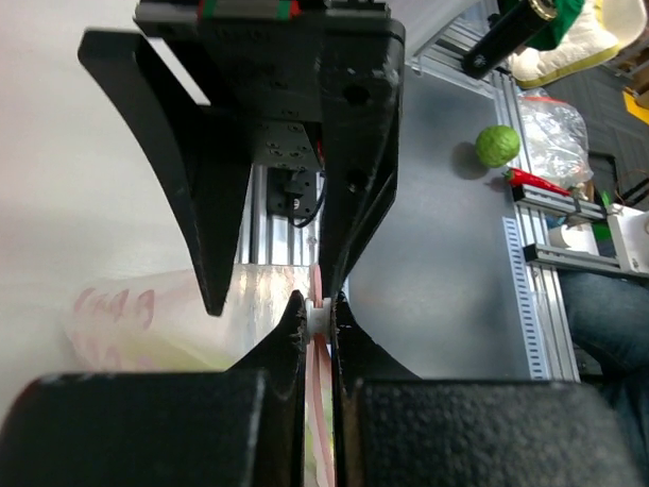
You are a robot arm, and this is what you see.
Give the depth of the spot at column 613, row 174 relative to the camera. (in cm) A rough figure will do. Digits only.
275
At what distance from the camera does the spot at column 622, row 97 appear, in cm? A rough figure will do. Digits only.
324
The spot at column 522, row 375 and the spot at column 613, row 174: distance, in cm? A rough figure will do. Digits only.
272
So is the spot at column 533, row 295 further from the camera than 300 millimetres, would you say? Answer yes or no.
Yes.
